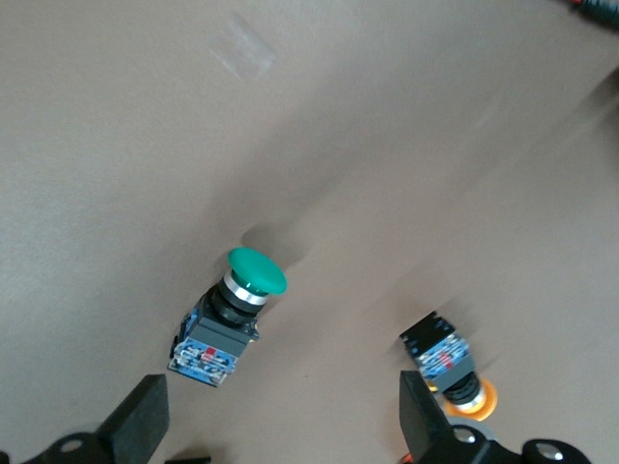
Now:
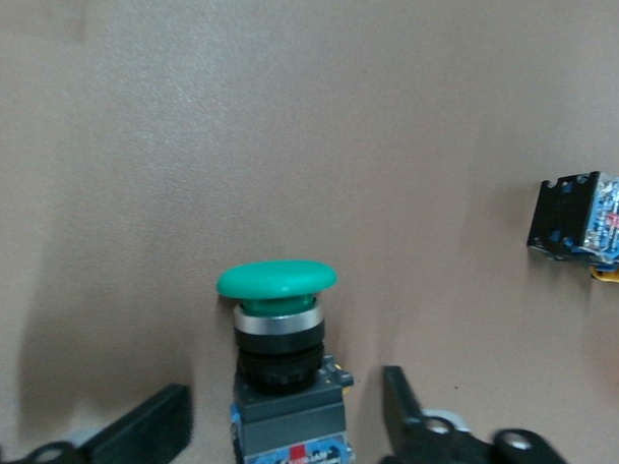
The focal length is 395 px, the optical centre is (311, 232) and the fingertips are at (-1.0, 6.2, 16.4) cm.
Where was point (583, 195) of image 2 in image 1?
[440, 335]
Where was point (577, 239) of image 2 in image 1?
[418, 353]
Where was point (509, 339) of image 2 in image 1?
[352, 373]
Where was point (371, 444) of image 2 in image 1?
[245, 371]
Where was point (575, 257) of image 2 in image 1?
[414, 360]
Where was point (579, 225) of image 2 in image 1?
[425, 347]
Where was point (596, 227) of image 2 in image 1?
[430, 354]
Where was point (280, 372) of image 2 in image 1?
[228, 312]
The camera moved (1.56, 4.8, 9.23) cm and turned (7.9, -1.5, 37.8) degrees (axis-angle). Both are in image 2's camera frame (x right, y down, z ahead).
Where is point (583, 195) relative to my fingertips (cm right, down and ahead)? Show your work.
Same point in image 1: (440, 335)
Lens distortion: small
With the camera's turn undone = (440, 335) rotated by (-7.9, 1.5, -37.8) degrees = (510, 283)
Disparity in y = 283 - 195 = 88 px
Pixels from centre = 283 - 232 = 51 px
Depth = (focal length * move down - pixels from centre * move ahead) / disparity = (395 * 4.8 - 51 * 9.23) / 88 = (1896 - 470.73) / 88 = 1425.27 / 88 = 16.2 cm
Right of the camera = (x - centre x) * depth / focal length = (583 - 311) * 16.2 / 395 = 11.2 cm
Down from the camera = (y - centre y) * depth / focal length = (195 - 232) * 16.2 / 395 = -1.5 cm
Offset = (right, down, depth) - fingertips = (11.2, -1.5, 16.2) - (-1.0, 6.2, 16.4) = (12.2, -7.7, -0.2) cm
Is that point where the fingertips would close? no
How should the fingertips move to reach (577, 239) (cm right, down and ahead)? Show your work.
Same point in image 1: (418, 353)
Lens distortion: small
With the camera's turn undone = (418, 353) rotated by (-7.9, 1.5, -37.8) degrees = (505, 312)
Disparity in y = 312 - 239 = 73 px
Pixels from centre = 312 - 232 = 80 px
Depth = (focal length * move down - pixels from centre * move ahead) / disparity = (395 * 4.8 - 80 * 9.23) / 73 = (1896 - 738.4) / 73 = 1157.6 / 73 = 15.9 cm
Right of the camera ≈ 10.9 cm
Down from the camera ≈ 0.3 cm
Offset = (right, down, depth) - fingertips = (10.9, 0.3, 15.9) - (-1.0, 6.2, 16.4) = (11.9, -5.9, -0.5) cm
Is that point where the fingertips would close? no
